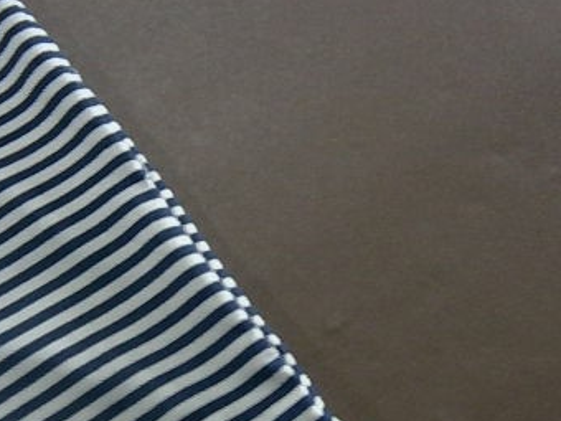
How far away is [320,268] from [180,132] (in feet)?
0.18

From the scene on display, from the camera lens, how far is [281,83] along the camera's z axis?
22.1 cm

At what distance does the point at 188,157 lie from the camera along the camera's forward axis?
0.21 m

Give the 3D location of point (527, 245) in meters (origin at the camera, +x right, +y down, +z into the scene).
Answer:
(0.065, 0.009, 0.202)

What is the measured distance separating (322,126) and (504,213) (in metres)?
0.06

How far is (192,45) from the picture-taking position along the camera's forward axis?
22.6 centimetres

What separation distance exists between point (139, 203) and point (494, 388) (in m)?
0.10

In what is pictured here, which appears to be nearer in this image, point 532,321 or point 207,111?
point 532,321

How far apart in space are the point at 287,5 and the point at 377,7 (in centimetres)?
2.6

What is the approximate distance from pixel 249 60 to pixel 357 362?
0.09 metres

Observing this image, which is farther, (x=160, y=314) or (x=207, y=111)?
(x=207, y=111)

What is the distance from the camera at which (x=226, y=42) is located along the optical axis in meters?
0.23

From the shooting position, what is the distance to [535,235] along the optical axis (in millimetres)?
203

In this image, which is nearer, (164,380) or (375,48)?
(164,380)

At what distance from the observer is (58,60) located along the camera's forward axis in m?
0.22

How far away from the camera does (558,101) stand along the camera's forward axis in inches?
8.52

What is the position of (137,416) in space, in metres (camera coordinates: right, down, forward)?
(-0.036, 0.051, 0.187)

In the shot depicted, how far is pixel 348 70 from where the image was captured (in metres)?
0.22

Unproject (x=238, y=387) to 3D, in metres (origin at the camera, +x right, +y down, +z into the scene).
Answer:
(-0.010, 0.044, 0.187)

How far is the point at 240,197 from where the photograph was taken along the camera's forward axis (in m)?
0.21

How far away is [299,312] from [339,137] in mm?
51
